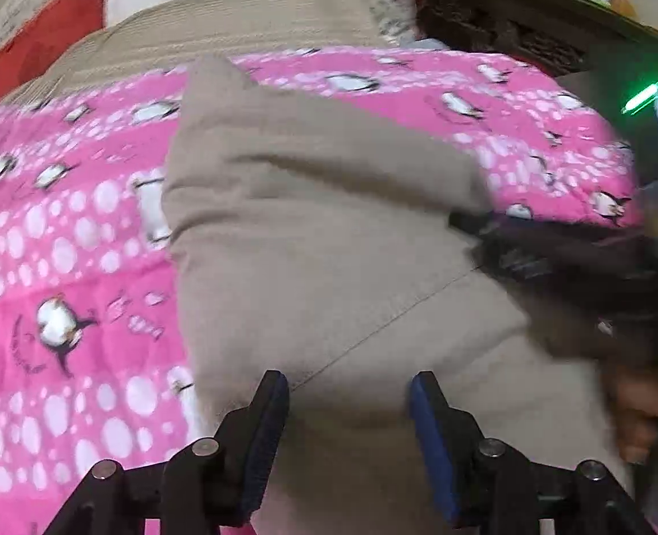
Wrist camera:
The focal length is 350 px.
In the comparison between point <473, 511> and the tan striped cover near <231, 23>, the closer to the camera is point <473, 511>.
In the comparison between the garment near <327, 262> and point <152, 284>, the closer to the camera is the garment near <327, 262>.
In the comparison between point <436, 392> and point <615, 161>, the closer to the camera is point <436, 392>.
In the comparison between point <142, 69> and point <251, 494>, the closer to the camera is point <251, 494>.
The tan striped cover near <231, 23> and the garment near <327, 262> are 0.596 m apart.
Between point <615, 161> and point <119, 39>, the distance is 0.816 m.
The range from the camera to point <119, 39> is 0.465 m.
